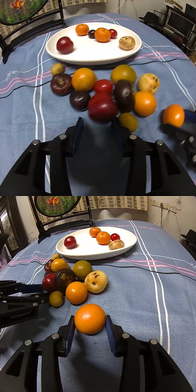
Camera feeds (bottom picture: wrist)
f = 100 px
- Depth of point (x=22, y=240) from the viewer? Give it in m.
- Approximately 0.977 m.
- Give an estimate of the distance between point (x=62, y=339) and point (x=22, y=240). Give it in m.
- Approximately 1.743 m.
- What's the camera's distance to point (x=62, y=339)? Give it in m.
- Approximately 0.072 m.
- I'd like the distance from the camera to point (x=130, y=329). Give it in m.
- Approximately 0.119 m.
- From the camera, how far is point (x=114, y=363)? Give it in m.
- Approximately 0.093 m.
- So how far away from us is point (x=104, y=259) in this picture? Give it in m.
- Approximately 0.220 m.
